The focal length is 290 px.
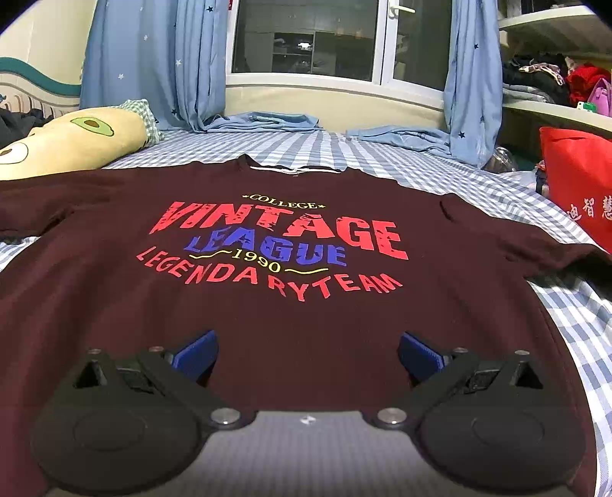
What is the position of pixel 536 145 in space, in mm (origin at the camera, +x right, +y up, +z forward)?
(1205, 637, 1050)

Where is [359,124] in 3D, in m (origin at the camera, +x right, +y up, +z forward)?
(0.258, 0.736, 1.337)

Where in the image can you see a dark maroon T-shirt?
[268, 317]

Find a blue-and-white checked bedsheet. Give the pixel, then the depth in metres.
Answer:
(402, 164), 0.799 metres

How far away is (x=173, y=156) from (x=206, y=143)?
0.194 meters

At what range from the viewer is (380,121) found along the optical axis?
1318mm

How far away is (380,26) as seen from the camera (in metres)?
1.098

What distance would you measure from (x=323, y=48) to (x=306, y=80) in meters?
0.251

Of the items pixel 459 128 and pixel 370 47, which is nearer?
pixel 459 128

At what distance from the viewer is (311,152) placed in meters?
0.804

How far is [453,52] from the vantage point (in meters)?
0.941

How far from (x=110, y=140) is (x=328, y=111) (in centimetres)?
106.3

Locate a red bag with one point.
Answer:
(578, 184)

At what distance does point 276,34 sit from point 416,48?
773 mm

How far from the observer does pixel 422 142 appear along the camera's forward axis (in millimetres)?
1131

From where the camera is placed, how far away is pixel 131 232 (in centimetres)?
27.6

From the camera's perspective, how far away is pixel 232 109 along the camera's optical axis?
1279 millimetres

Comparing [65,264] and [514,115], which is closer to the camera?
[65,264]

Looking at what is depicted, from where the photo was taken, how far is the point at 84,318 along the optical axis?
16.6 cm

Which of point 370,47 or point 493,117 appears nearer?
point 493,117

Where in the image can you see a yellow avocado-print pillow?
[73,142]
